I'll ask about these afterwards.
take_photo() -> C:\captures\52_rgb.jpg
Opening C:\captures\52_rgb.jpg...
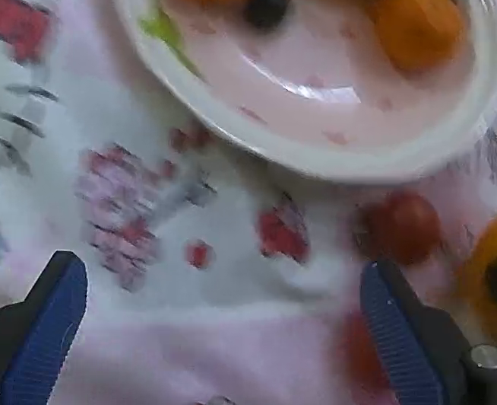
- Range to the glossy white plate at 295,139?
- Approximately 18.4cm.
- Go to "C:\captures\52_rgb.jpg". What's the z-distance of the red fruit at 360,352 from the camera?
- Approximately 18.9cm.
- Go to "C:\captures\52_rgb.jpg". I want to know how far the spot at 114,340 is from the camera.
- Approximately 16.4cm.
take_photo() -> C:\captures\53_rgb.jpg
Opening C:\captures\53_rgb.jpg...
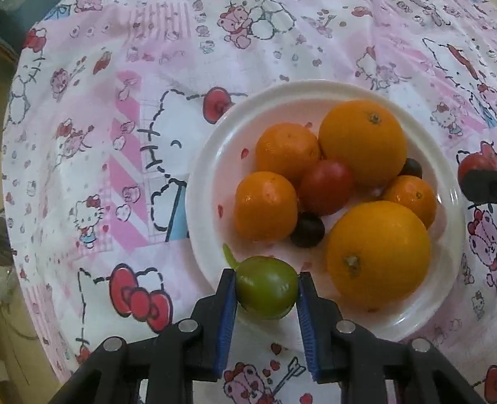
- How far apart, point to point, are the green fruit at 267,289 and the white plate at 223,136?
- Approximately 11.2cm.
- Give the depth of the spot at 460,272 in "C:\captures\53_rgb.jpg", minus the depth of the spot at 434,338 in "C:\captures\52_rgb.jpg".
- 5.3cm.
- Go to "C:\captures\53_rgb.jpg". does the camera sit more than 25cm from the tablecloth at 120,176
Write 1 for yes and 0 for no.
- 0
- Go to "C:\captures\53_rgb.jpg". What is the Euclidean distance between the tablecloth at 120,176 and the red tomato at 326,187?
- Approximately 14.1cm.
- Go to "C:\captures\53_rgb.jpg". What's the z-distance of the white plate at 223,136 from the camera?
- Approximately 17.4cm.
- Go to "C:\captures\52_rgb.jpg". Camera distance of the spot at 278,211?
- Approximately 19.1cm.
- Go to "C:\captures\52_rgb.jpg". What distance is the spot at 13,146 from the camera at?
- Approximately 15.9cm.
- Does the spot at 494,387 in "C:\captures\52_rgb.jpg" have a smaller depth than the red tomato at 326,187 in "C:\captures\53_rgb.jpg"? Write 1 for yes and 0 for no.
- 1
